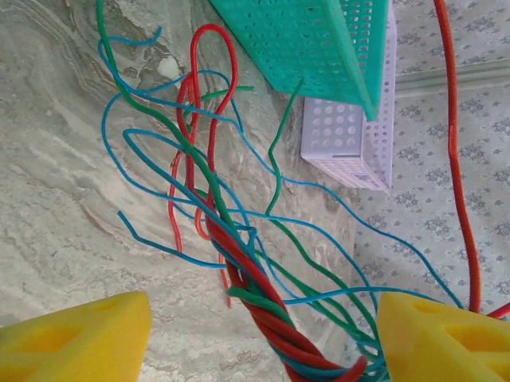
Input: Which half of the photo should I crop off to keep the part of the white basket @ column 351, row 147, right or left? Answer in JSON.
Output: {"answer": "left"}
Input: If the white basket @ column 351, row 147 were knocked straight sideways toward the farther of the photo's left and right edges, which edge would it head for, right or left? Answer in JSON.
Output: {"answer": "left"}
